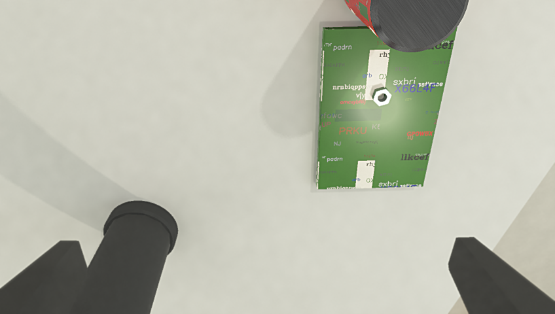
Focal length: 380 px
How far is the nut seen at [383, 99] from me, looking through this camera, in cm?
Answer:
Roughly 40.3 cm.
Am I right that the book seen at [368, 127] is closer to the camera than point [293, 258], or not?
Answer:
Yes.
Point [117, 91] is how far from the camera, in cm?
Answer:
Roughly 40.8 cm.
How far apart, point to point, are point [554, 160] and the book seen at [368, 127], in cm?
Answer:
Roughly 24.1 cm.
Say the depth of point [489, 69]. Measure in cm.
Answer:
Roughly 40.4 cm.
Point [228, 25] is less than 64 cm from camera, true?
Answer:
Yes.
